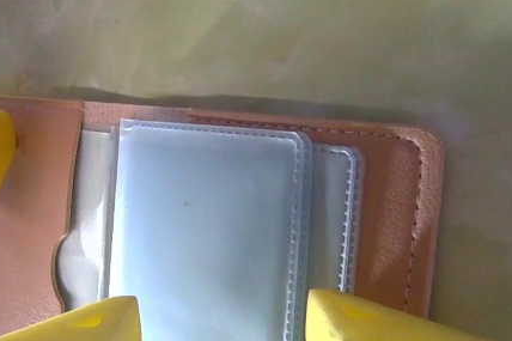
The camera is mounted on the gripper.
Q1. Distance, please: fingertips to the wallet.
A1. The separation between the fingertips and the wallet measures 0.100 m.

